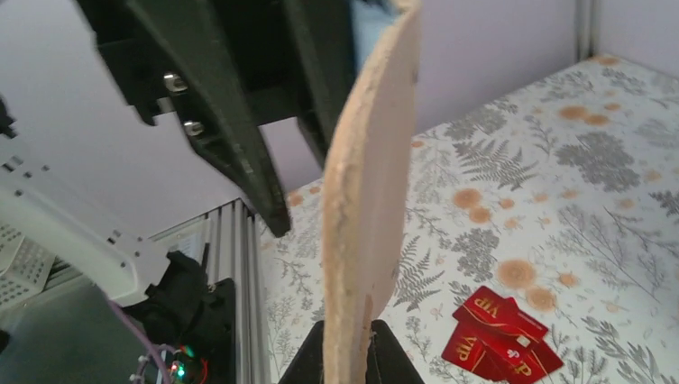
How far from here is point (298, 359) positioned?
0.230ft

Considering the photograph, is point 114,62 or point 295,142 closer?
point 114,62

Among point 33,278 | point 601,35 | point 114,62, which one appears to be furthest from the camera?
point 33,278

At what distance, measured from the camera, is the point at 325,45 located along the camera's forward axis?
114mm

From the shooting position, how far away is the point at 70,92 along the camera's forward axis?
1.979 ft

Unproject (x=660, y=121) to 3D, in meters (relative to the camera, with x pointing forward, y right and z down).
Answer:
(0.532, 0.452, -0.100)

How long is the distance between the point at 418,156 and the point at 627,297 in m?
0.37

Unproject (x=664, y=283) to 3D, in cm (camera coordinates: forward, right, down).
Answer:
(37.5, 32.6, 9.2)

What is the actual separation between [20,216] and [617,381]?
21.53 inches

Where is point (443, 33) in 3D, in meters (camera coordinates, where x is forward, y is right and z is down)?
(0.666, 0.179, -0.272)

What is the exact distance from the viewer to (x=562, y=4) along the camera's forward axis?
0.68 meters

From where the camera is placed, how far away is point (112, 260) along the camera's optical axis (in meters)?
0.39

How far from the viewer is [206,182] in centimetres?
74.1

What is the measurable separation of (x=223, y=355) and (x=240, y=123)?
1.522 feet

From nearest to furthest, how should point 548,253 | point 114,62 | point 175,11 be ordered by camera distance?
point 175,11 < point 114,62 < point 548,253

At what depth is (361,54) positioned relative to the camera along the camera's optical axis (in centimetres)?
11.6

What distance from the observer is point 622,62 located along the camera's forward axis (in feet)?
2.17

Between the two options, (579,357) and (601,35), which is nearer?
(579,357)

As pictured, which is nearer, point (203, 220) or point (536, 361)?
point (536, 361)

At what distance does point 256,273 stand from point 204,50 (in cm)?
53.3

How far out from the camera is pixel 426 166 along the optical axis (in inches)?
25.44

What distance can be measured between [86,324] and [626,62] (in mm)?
1028

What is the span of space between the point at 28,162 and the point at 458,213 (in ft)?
1.61
